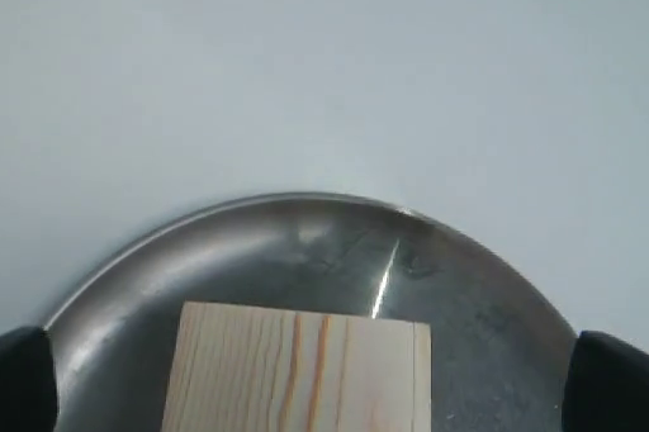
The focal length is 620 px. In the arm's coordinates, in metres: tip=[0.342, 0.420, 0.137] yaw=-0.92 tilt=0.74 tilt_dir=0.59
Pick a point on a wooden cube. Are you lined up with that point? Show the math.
Wooden cube: pixel (299, 373)
Going straight down, the gripper lands at: (289, 431)
Error right in the image ≈ 0.003 m
Error up in the image ≈ 0.017 m
Image right, in the arm's axes = (cos(yaw), sin(yaw)) = (cos(-0.92), sin(-0.92)) = (0.606, -0.796)
Image up, in the arm's axes = (-sin(yaw), cos(yaw)) = (0.796, 0.606)
Move = error right · image right + error up · image up = 0.003 · (0.606, -0.796) + 0.017 · (0.796, 0.606) = (0.015, 0.008) m
New position = tip + move = (0.342, 0.420) + (0.015, 0.008) = (0.357, 0.428) m
Length of the move = √(0.015² + 0.008²) = 0.017 m
Lined up (within 0.02 m)? 0.017 < 0.02, so yes
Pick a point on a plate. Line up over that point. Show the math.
Plate: pixel (279, 227)
Going straight down, the gripper lands at: (289, 431)
Error right in the image ≈ -0.002 m
Error up in the image ≈ 0.097 m
Image right, in the arm's axes = (cos(yaw), sin(yaw)) = (cos(-0.92), sin(-0.92)) = (0.606, -0.796)
Image up, in the arm's axes = (-sin(yaw), cos(yaw)) = (0.796, 0.606)
Move = error right · image right + error up · image up = -0.002 · (0.606, -0.796) + 0.097 · (0.796, 0.606) = (0.076, 0.060) m
New position = tip + move = (0.342, 0.420) + (0.076, 0.060) = (0.418, 0.480) m
Length of the move = √(0.076² + 0.060²) = 0.097 m
Lined up before the move (within 0.02 m)? 0.097 ≥ 0.02, so no
